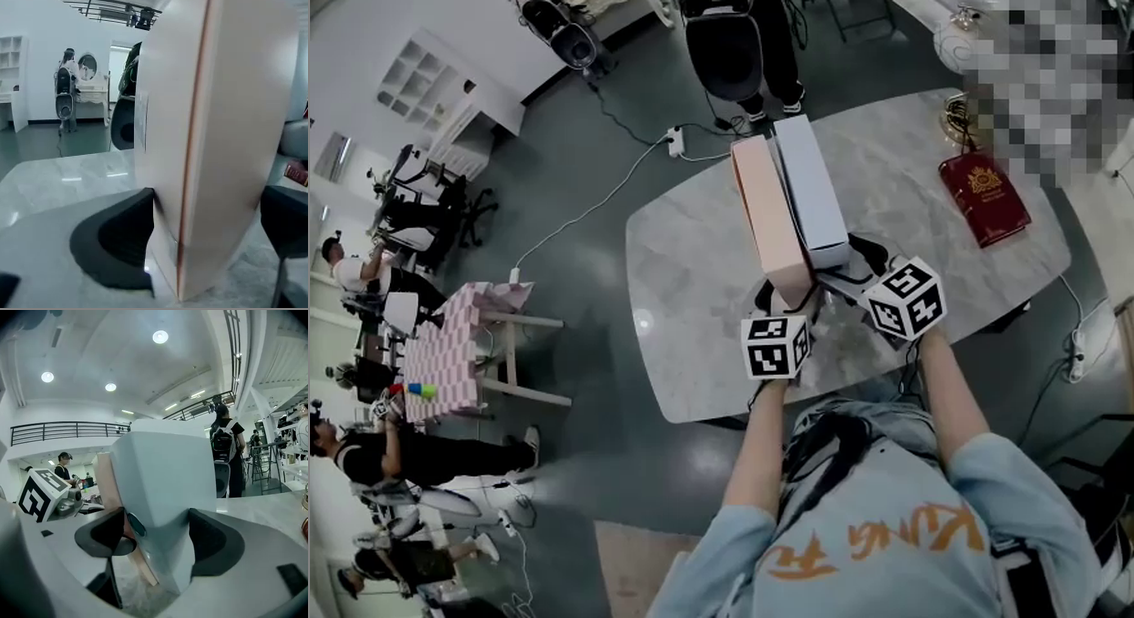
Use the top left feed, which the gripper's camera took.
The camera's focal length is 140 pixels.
Please tell me the depth of the surface at x=292, y=174 as seen from the camera. [feet]
1.1
So how far away from us is the surface at x=118, y=19 in this picture, in feet?
11.4
Depth to the surface at x=163, y=4, please. [feet]
13.6
Distance, the surface at x=292, y=174 to the surface at x=110, y=171, in feet?
2.0
For the surface at x=143, y=1 and the surface at x=105, y=159, whose distance to the camera is larger?
surface at x=143, y=1
Give the depth of the surface at x=110, y=171 relative to the camera. [feet]
1.6
What is the depth value of the surface at x=82, y=102, in feet?
9.1
distance from the surface at x=163, y=4 to the surface at x=82, y=102, in feet?
19.4
